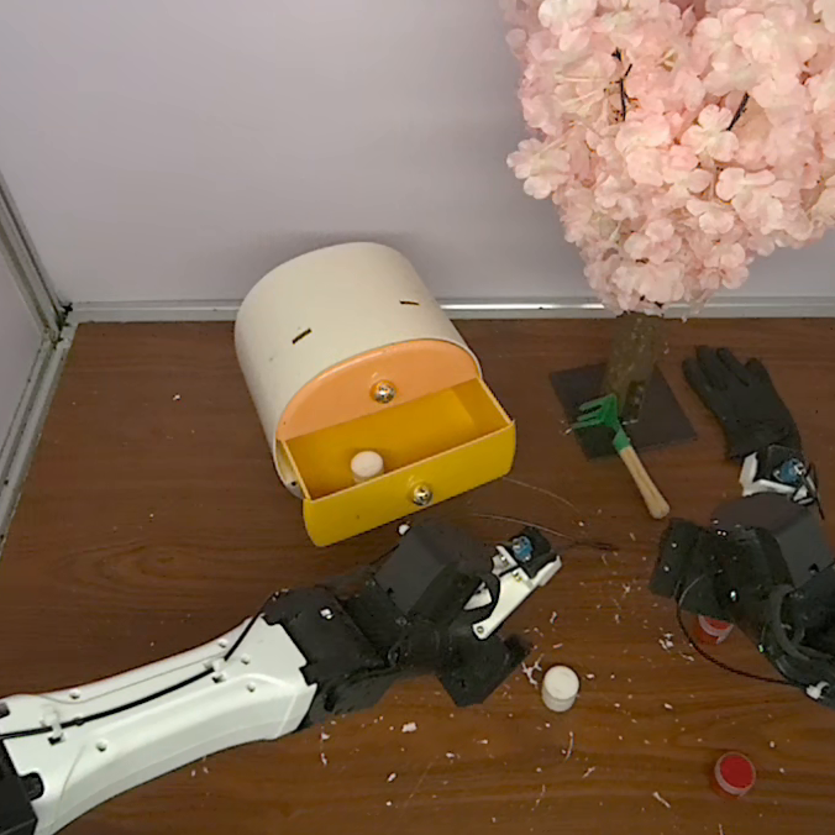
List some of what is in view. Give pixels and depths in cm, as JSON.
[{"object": "white paint can", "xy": [561, 686], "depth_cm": 86.6}, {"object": "black tree base plate", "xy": [656, 419], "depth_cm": 110.5}, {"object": "red paint can", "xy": [735, 771], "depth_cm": 81.4}]
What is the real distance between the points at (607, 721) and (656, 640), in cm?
10.3
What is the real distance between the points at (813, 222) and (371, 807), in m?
0.645
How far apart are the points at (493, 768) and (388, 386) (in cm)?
37.7
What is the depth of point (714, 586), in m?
0.716
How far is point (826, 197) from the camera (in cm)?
71.3
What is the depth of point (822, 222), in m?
0.728
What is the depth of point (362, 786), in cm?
84.3
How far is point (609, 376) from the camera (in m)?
1.067
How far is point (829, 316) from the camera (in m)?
1.261
